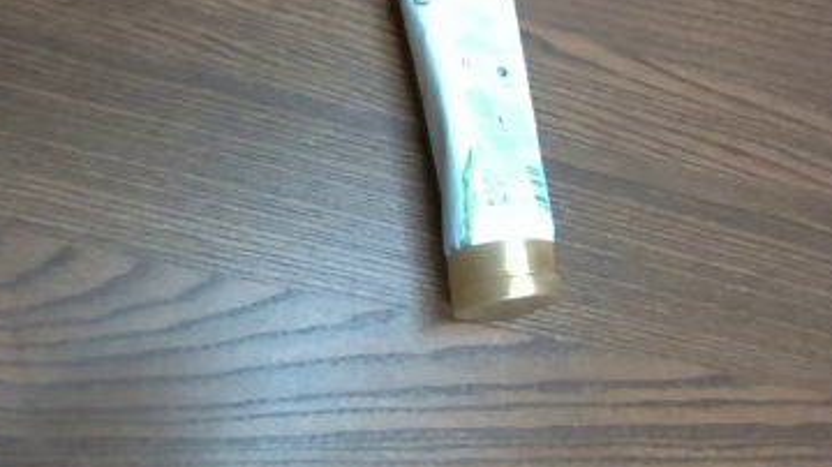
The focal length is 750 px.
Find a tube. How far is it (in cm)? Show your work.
Location: (468, 93)
Edge pixels: (422, 103), (526, 84)
Apparent span = √((526 − 422)² + (103 − 84)²) = 106 px
Actual span ≈ 4.9 cm
Distance = focal length × actual span / apparent span = 750 × 4.9 / 106 = 34.7 cm
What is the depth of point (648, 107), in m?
0.400
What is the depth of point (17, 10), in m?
0.326
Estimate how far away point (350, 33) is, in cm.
36.4
